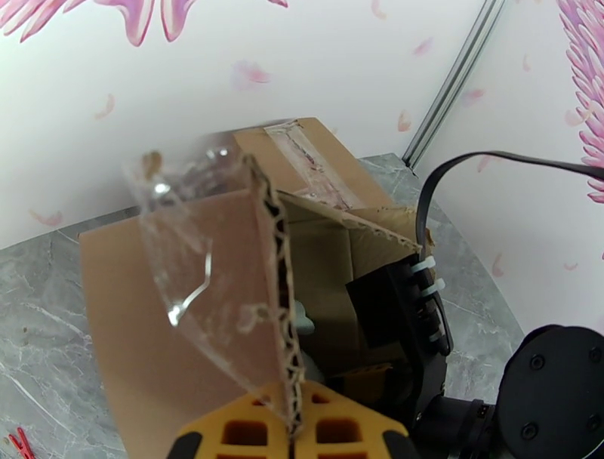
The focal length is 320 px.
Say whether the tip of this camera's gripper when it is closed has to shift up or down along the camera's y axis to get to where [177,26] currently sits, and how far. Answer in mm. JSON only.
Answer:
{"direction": "up", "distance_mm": 287}

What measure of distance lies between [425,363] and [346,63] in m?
0.448

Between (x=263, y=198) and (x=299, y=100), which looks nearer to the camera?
(x=263, y=198)

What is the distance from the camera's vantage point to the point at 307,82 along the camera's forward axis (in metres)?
0.445

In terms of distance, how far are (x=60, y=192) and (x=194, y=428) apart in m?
0.443

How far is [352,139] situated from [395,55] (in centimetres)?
19.9

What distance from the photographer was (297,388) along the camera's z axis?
0.061 meters

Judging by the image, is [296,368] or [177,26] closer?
[296,368]

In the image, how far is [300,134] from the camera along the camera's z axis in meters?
0.395

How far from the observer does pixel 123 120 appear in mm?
339

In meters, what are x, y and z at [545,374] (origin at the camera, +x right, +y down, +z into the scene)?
(0.092, 0.050, 0.077)

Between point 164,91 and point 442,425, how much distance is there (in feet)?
1.407

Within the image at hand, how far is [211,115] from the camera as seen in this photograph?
0.410 meters

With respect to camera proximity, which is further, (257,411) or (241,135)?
(241,135)

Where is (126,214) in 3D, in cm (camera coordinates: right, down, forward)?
(-26.5, -3.6, 45.0)

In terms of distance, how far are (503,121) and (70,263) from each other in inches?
32.83

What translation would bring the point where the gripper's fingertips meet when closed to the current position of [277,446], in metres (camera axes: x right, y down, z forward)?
(-0.006, -0.003, -0.033)

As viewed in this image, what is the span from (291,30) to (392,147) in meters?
0.432

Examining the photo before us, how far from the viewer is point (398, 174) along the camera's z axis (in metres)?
0.685

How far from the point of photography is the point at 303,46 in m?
0.386

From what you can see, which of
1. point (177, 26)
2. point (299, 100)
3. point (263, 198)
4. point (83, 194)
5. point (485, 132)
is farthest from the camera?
point (485, 132)

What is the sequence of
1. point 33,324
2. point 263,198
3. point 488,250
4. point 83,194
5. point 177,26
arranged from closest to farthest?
point 263,198 → point 177,26 → point 33,324 → point 83,194 → point 488,250

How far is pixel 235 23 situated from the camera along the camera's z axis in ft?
1.027

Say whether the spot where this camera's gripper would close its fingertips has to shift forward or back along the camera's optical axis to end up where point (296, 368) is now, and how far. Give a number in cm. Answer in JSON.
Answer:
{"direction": "back", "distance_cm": 2.8}

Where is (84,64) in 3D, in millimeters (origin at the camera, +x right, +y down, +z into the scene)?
(-234, -192, 250)

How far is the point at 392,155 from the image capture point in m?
0.723

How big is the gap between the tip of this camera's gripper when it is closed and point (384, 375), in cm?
10.9
